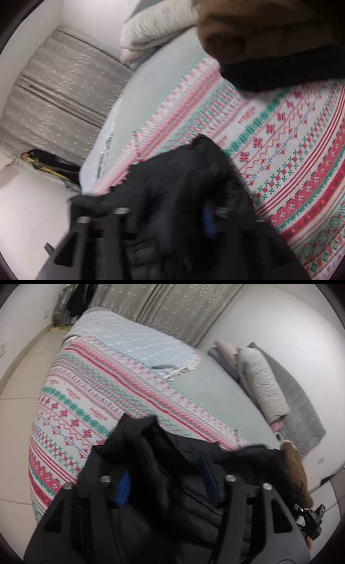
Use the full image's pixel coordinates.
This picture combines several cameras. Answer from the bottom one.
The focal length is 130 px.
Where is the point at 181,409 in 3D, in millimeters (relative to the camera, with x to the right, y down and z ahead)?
(27, -43, 387)

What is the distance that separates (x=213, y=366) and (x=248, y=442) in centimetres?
88.4

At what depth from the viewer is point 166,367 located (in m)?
0.514

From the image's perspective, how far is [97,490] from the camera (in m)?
0.061

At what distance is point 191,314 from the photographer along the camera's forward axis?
155.2 centimetres

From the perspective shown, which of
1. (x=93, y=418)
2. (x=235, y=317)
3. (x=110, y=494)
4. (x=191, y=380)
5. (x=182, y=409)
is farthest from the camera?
(x=235, y=317)

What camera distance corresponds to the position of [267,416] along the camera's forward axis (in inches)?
44.65

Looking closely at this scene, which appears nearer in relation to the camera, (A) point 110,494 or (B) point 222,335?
(A) point 110,494

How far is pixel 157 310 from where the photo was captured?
4.466ft

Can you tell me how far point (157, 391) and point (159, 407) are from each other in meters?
0.063

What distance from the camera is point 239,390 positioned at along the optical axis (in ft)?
3.776

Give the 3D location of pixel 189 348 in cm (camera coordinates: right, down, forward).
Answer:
(15.6, -66.9, 106.0)

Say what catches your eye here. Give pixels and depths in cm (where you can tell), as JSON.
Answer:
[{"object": "black jacket", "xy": [172, 456]}, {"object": "patterned bedspread", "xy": [85, 404], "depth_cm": 20.4}]

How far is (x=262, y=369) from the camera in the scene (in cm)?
117.8

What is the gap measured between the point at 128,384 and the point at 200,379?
448mm

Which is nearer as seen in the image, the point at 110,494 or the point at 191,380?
the point at 110,494

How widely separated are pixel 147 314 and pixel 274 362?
188.8cm

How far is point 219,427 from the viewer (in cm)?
45.3
